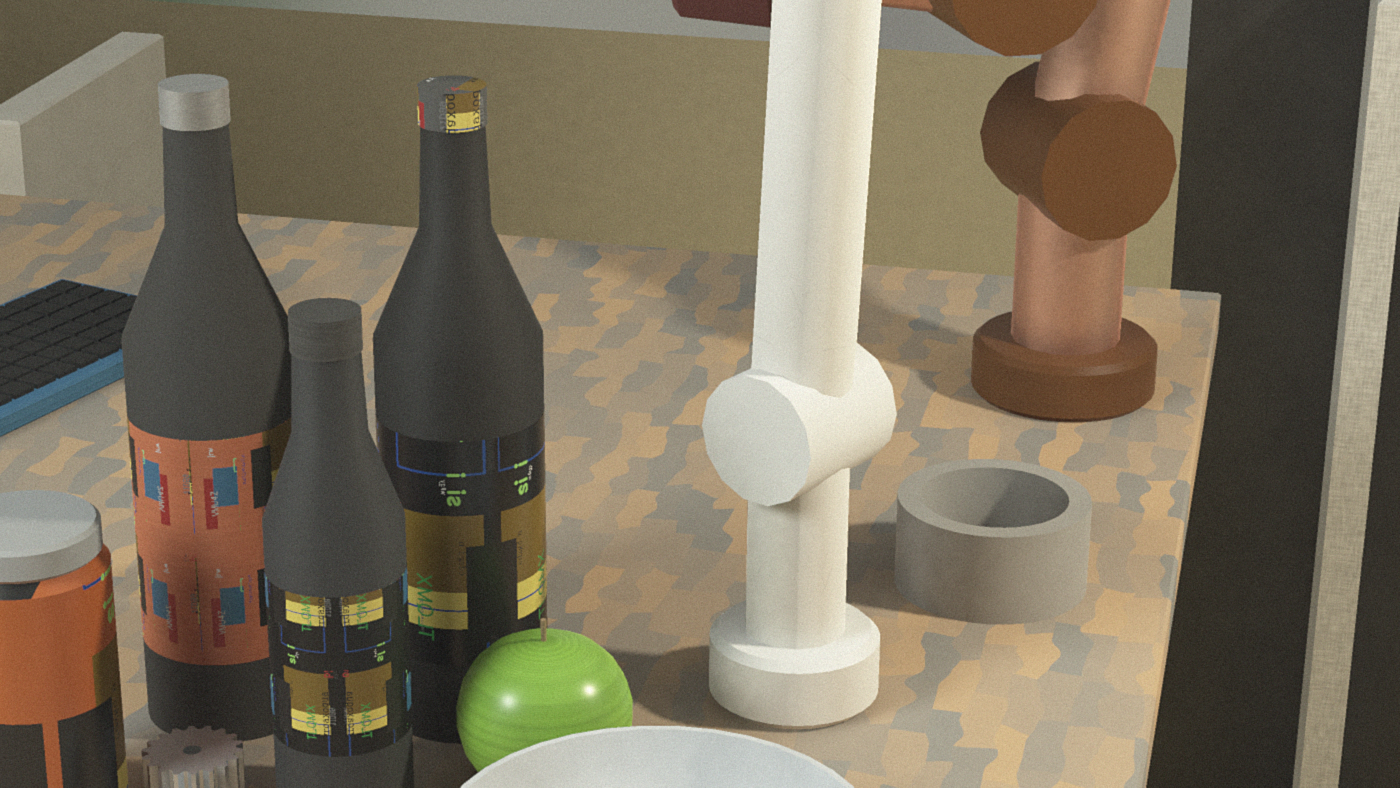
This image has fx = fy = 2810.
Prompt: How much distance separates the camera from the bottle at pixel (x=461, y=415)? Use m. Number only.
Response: 1.23

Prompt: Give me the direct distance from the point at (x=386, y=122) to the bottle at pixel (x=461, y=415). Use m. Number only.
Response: 4.07

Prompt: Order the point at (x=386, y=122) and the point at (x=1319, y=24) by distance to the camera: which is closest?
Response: point at (x=1319, y=24)

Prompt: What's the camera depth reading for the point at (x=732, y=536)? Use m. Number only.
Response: 1.50

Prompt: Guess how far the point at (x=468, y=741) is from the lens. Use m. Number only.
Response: 1.22

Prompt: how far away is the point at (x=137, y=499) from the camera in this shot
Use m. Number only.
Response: 1.26

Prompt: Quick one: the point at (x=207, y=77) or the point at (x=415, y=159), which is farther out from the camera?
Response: point at (x=415, y=159)

